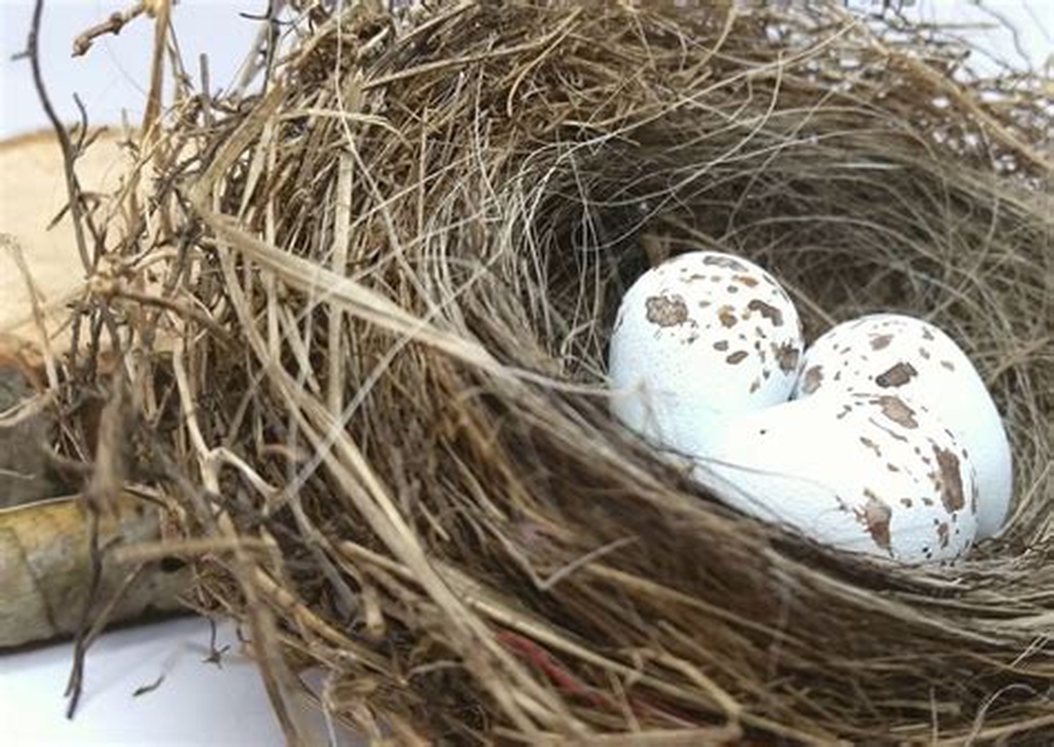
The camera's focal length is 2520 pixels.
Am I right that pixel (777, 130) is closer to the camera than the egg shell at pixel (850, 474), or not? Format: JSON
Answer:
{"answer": false}
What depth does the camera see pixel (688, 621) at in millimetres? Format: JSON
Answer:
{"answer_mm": 166}
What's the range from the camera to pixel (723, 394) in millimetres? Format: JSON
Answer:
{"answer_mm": 198}
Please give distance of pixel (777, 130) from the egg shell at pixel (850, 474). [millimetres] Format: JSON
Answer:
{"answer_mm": 48}
